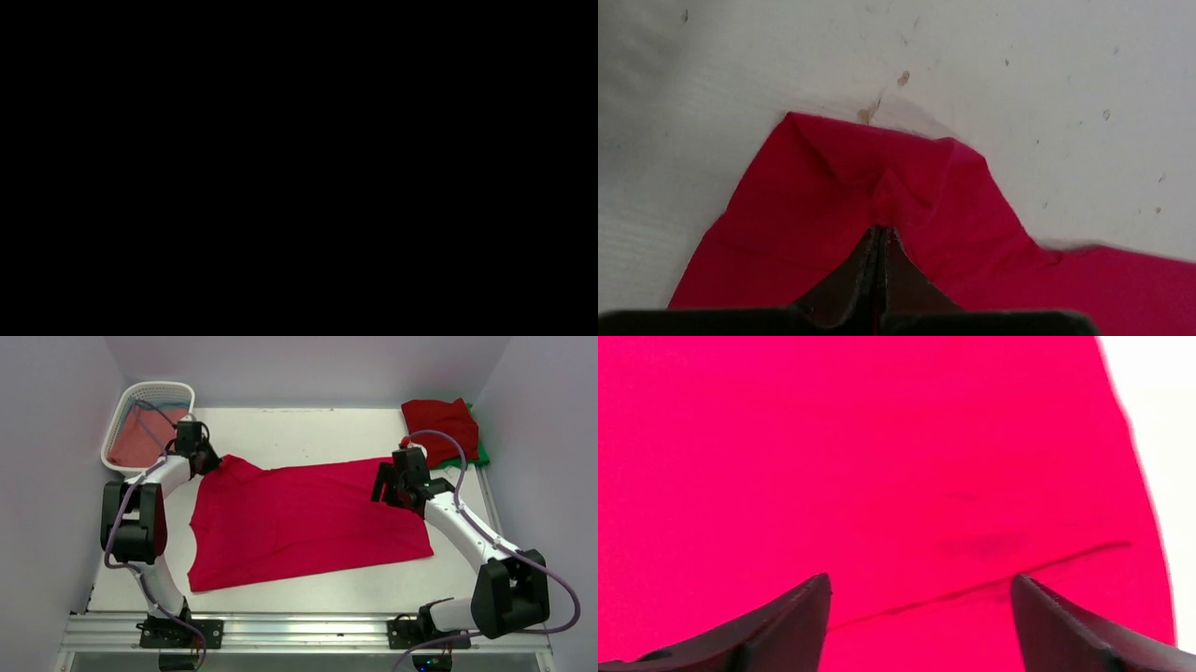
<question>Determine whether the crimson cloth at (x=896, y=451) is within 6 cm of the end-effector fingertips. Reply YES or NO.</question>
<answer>NO</answer>
